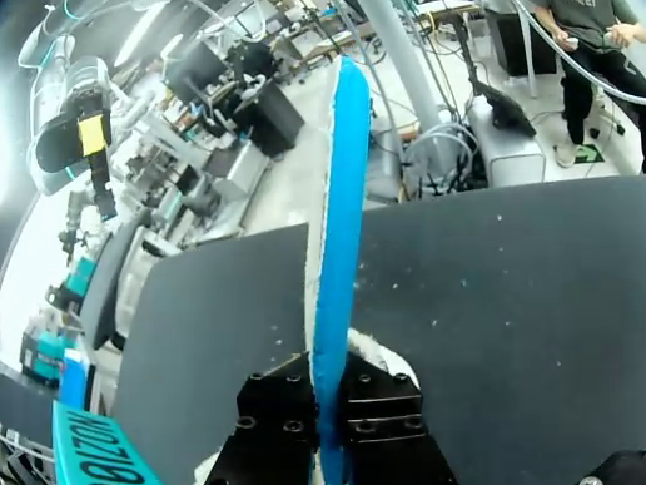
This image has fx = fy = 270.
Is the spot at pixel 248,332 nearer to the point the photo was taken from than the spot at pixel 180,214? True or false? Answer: True
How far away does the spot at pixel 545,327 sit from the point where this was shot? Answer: ~12.0 cm
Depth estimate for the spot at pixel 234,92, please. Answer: ~198.4 cm
